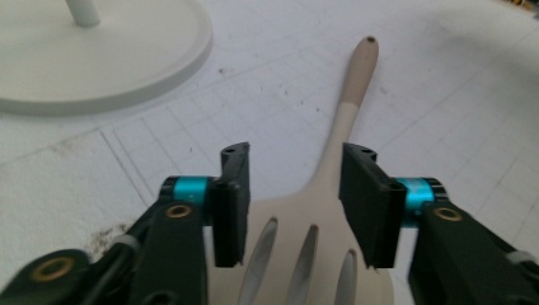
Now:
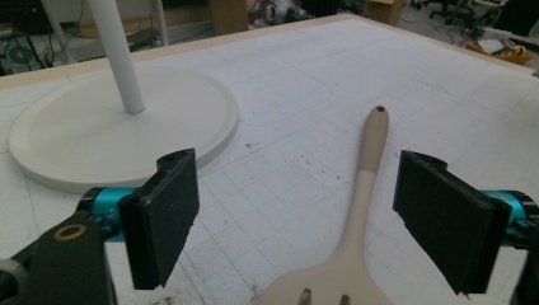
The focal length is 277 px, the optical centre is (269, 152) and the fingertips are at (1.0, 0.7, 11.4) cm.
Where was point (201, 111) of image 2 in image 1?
[168, 29]
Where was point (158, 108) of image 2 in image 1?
[116, 22]
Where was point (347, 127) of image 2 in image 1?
[333, 58]
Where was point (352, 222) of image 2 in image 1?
[329, 155]
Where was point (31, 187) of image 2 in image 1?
out of view
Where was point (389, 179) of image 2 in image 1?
[372, 115]
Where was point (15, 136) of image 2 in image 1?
out of view
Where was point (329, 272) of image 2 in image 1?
[299, 203]
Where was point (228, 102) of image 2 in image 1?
[200, 21]
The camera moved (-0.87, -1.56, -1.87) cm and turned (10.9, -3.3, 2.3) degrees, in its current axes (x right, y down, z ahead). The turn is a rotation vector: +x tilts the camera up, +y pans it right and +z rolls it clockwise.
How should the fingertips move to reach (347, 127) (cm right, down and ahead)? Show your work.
Match in image 1: (333, 58)
Lens distortion: small
Without the rotation = (333, 58) rotated by (-10.9, 3.3, -2.3) degrees = (344, 110)
Shift in y = 110 - 127 = -17 px
Pixels from centre = 110 - 152 = -42 px
Depth = (focal length * move down - pixels from centre * move ahead) / shift = (277 * (-1.56) - (-42) * (-1.87)) / (-17) = (-432.12 - 78.54) / (-17) = -510.66 / (-17) = 30.0 cm
Right of the camera = (x - centre x) * depth / focal length = (347 - 269) * 30.0 / 277 = 8.4 cm
Down from the camera = (y - centre y) * depth / focal length = (127 - 152) * 30.0 / 277 = -2.7 cm
Offset = (right, down, depth) - fingertips = (8.4, -2.7, 30.0) - (1.0, 0.7, 11.4) = (7.4, -3.4, 18.6) cm
Would closing now pinch that exact spot? no
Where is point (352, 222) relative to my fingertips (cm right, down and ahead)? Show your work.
Match in image 1: (329, 155)
Lens distortion: small
Without the rotation = (329, 155) rotated by (-10.9, 3.3, -2.3) degrees = (349, 206)
Shift in y = 206 - 222 = -16 px
Pixels from centre = 206 - 152 = 54 px
Depth = (focal length * move down - pixels from centre * move ahead) / shift = (277 * (-1.56) - 54 * (-1.87)) / (-16) = (-432.12 - (-100.98)) / (-16) = -331.14 / (-16) = 20.7 cm
Right of the camera = (x - centre x) * depth / focal length = (352 - 269) * 20.7 / 277 = 6.2 cm
Down from the camera = (y - centre y) * depth / focal length = (222 - 152) * 20.7 / 277 = 5.2 cm
Offset = (right, down, depth) - fingertips = (6.2, 5.2, 20.7) - (1.0, 0.7, 11.4) = (5.2, 4.5, 9.3) cm
Would closing now pinch that exact spot? no
